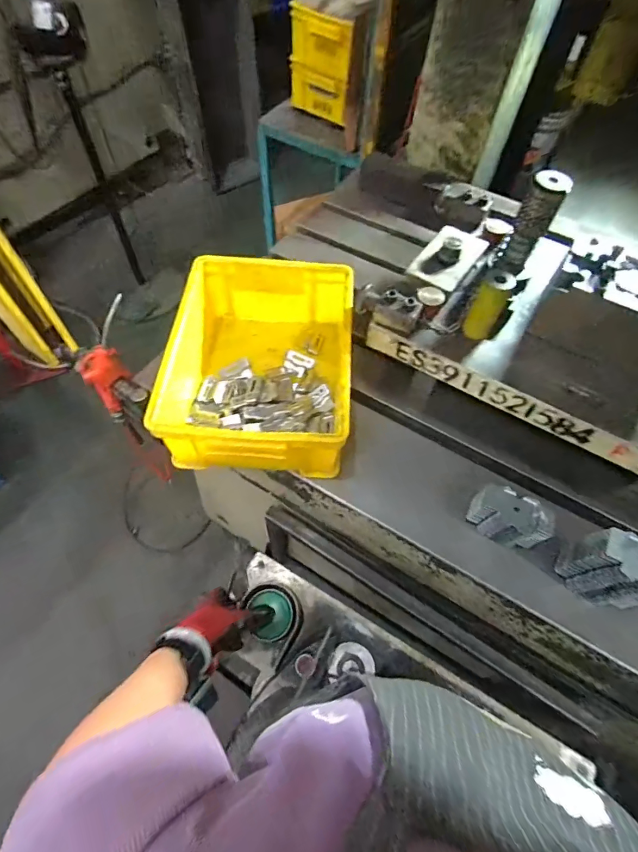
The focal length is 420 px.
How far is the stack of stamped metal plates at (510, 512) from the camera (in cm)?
57.8
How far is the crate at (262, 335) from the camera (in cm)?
67.3
